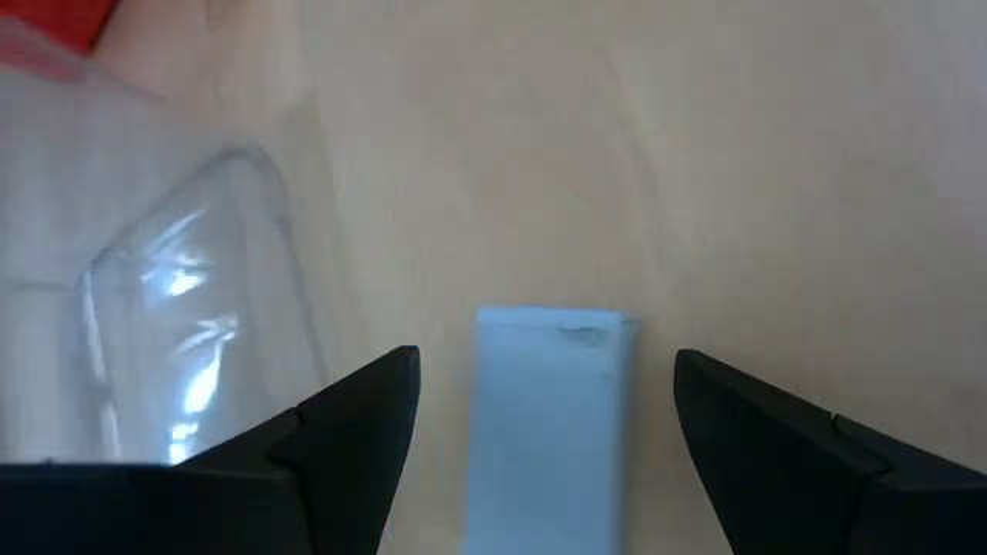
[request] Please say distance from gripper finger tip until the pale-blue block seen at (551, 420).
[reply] 1.1 centimetres
